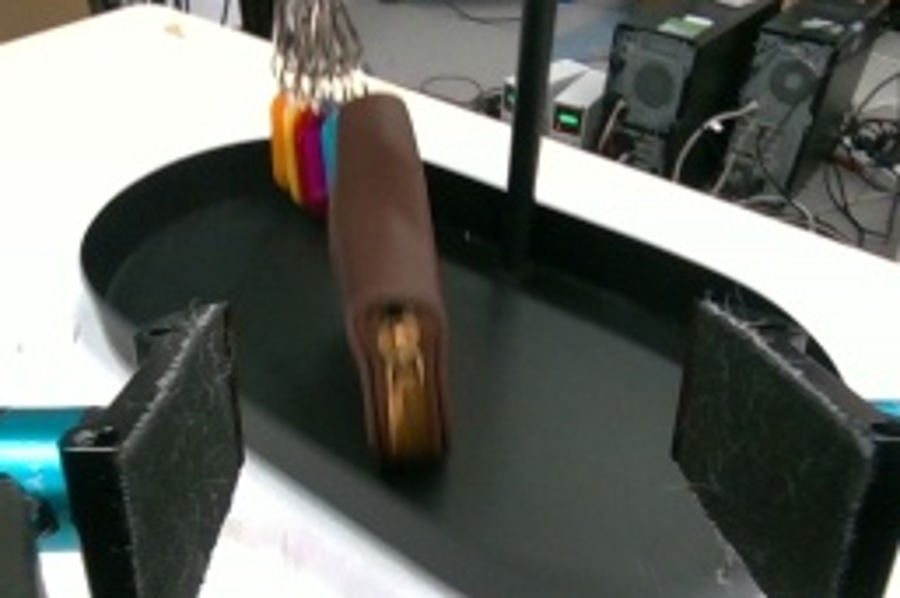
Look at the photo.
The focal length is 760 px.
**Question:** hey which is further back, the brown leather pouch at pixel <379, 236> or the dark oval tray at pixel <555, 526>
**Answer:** the dark oval tray

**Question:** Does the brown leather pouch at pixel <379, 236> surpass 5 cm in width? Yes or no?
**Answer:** no

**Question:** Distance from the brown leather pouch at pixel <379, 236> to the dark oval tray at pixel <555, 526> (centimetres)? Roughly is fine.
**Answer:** roughly 10 cm

